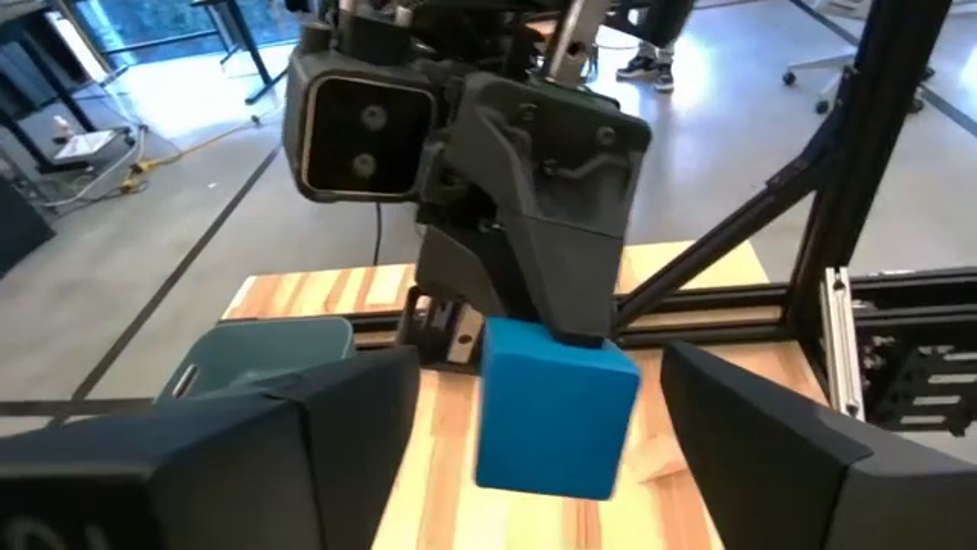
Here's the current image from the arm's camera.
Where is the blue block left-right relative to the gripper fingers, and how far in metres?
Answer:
0.003 right
